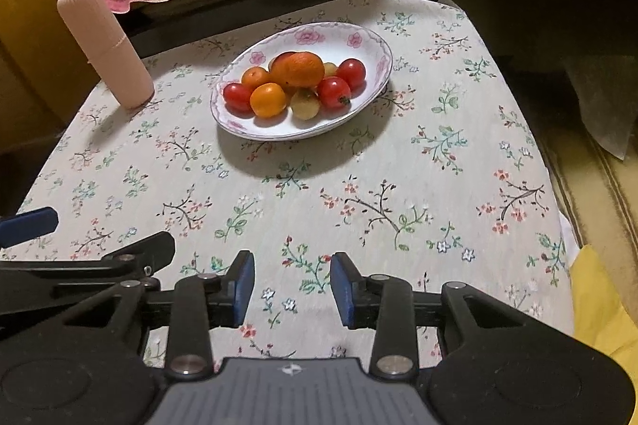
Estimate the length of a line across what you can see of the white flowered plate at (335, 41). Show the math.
Actual size ≈ 18.1 cm
Edge pixels: (210, 105), (392, 59)
Size in pixels = √((392 − 210)² + (105 − 59)²) = 188 px
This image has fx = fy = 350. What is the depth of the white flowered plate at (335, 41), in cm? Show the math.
Distance from the camera = focal length × actual size / size in pixels = 350 × 18.1 / 188 = 33.7 cm
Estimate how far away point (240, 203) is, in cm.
30.0
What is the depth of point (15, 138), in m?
0.82
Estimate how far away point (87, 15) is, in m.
0.34
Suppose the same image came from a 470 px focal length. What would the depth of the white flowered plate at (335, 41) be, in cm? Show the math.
Distance from the camera = focal length × actual size / size in pixels = 470 × 18.1 / 188 = 45.2 cm
